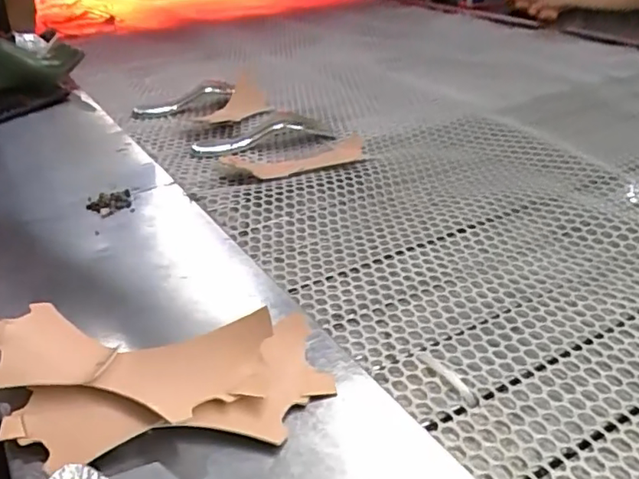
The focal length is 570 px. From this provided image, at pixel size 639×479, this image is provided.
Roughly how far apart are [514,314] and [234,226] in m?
0.31

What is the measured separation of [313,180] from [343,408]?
411mm

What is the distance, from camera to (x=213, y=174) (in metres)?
0.79

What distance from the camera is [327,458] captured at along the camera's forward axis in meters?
0.36

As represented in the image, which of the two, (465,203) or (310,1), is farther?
(310,1)

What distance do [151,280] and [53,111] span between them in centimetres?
57.6

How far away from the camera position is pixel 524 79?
1149mm

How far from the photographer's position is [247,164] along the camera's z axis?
0.78 m

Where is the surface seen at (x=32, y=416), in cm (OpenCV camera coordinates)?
(-19.6, 12.1, 37.5)

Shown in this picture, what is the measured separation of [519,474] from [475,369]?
9.7 cm

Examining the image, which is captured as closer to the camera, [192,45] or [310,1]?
[192,45]

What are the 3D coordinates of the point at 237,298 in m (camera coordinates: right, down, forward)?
(-0.074, 0.053, 0.505)

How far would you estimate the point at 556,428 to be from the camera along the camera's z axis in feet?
1.38

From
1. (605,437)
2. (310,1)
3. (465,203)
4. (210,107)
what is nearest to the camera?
(605,437)

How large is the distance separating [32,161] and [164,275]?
406 millimetres

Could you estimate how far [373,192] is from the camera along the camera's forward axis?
0.74 metres

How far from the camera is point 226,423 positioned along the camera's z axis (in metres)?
0.37

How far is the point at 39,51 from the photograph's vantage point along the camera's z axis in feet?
3.69

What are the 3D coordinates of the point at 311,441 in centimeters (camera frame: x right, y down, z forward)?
(-0.6, 13.6, 38.0)

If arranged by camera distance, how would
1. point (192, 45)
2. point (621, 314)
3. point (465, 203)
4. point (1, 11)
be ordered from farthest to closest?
point (192, 45), point (1, 11), point (465, 203), point (621, 314)

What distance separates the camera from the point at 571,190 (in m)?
0.74

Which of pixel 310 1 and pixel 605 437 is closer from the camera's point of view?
pixel 605 437

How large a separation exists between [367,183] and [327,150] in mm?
125
